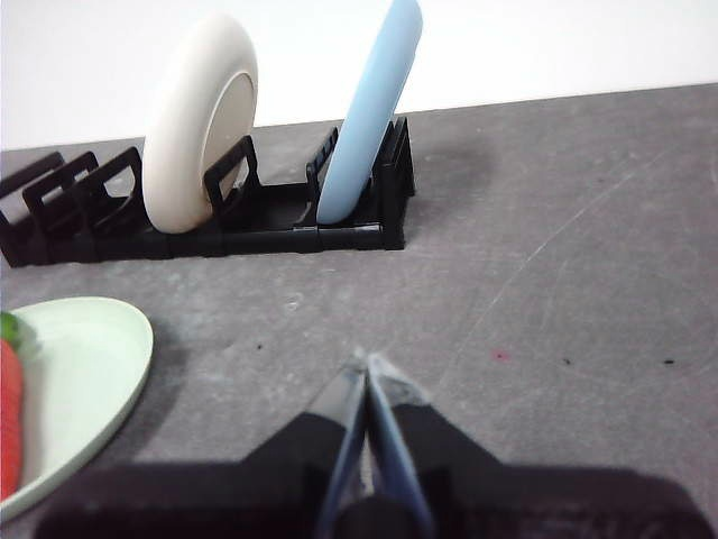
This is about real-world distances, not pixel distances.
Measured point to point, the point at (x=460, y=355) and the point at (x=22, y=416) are 0.280 m apart.
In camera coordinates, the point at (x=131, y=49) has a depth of 0.777 m.
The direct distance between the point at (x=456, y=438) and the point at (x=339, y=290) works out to 0.302 m.
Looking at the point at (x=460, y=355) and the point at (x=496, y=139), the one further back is the point at (x=496, y=139).
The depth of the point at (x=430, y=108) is 0.742 m.
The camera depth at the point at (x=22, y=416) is 0.324 m.
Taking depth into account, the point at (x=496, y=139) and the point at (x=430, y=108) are 0.171 m apart.
